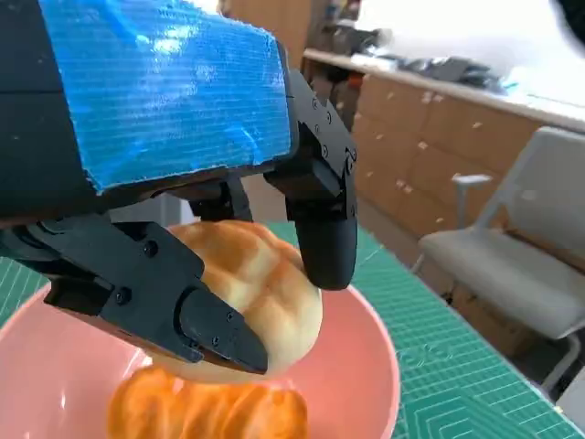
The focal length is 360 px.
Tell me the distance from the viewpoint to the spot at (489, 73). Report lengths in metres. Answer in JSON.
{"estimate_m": 1.82}

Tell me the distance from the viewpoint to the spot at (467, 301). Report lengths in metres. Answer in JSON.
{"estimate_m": 1.31}

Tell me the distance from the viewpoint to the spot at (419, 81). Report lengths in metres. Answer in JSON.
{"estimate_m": 1.93}

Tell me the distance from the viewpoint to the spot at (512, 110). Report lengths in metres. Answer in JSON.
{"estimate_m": 1.50}

